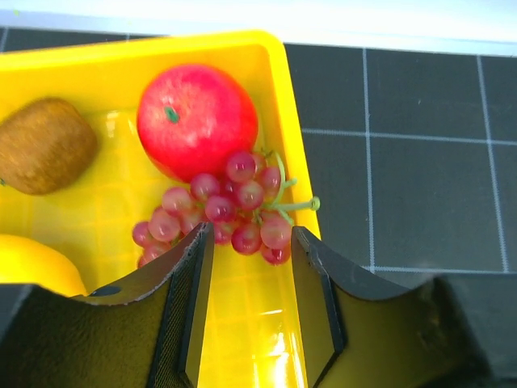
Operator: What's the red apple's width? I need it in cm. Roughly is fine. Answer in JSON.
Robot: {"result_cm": 7}
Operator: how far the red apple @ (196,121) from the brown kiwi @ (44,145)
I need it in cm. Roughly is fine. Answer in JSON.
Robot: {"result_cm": 11}
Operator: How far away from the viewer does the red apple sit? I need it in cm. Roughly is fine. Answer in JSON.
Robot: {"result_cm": 18}
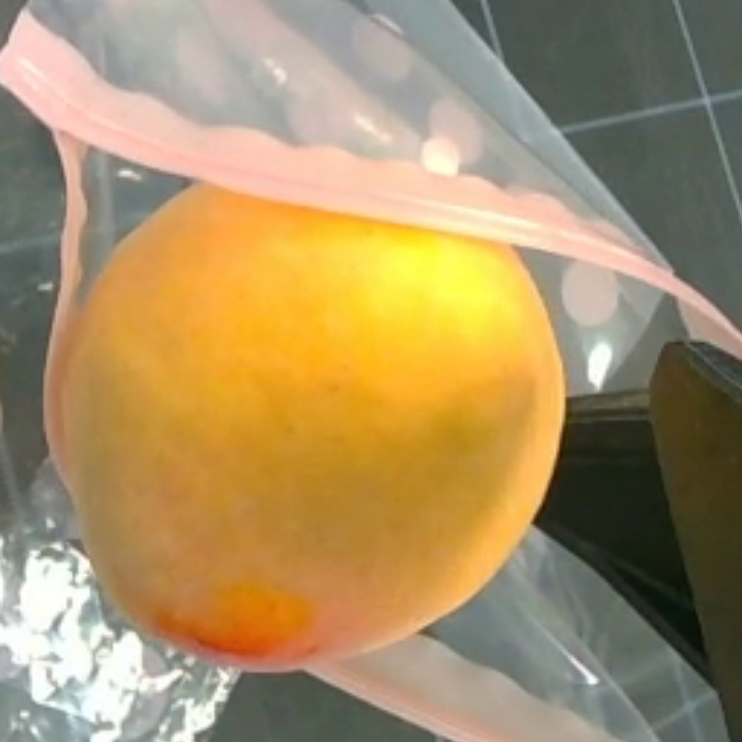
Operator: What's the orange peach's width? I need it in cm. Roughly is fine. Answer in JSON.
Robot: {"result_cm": 8}
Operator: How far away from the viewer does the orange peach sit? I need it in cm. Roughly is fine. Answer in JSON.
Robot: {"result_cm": 15}
